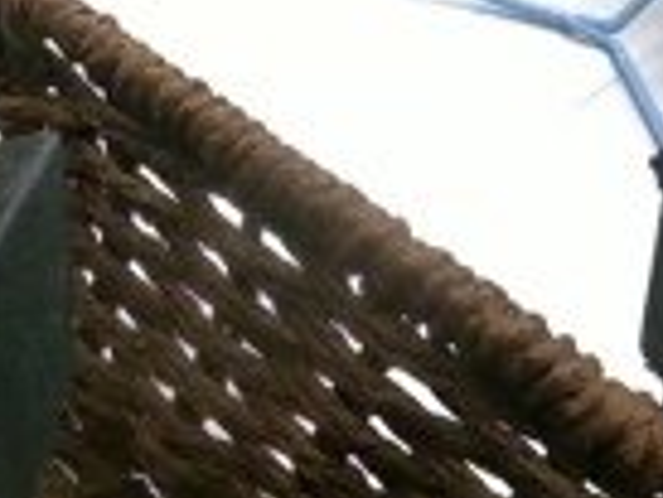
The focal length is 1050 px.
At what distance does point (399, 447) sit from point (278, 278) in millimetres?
31

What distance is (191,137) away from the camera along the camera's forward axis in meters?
0.15

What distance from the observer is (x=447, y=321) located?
0.13m

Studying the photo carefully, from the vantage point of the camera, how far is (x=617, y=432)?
0.407 ft

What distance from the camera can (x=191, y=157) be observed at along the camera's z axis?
15.8cm

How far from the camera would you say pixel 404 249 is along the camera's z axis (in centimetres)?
13.7

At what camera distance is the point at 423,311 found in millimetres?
135

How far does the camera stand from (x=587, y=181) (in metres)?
0.33

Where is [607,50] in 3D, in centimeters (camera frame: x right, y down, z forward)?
(9.9, -7.1, 38.5)

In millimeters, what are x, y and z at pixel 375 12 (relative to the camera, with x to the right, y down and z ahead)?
(15, -84, 379)

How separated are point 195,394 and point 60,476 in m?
0.07

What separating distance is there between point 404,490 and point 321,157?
0.18 m

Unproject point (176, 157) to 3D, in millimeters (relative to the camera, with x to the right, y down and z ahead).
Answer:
(-24, -14, 161)

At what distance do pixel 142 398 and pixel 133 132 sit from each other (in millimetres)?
53

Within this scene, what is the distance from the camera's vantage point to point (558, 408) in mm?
128

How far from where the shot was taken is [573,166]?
0.34 m

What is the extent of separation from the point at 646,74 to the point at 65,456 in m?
0.25
